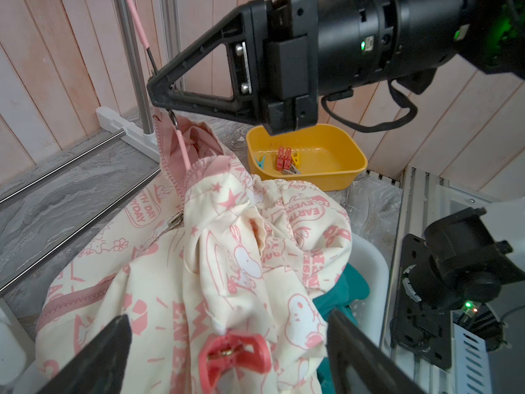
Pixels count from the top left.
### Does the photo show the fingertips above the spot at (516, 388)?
Yes.

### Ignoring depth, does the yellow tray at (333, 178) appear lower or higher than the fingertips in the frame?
In the frame, the yellow tray at (333, 178) appears higher than the fingertips.

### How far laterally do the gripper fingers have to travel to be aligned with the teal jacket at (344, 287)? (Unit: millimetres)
125 millimetres to the right, roughly.

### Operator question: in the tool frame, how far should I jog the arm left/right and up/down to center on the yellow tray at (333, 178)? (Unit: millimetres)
Move the gripper 212 millimetres to the right and 107 millimetres down.

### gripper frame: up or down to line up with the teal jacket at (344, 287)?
The gripper should go down.

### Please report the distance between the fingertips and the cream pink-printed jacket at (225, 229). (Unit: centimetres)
Looks like 7.3 centimetres.

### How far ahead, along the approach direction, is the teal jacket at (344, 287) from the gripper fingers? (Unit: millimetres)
117 millimetres along the approach axis.

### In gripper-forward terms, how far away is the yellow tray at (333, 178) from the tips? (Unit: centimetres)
About 36.6 centimetres along the axis.

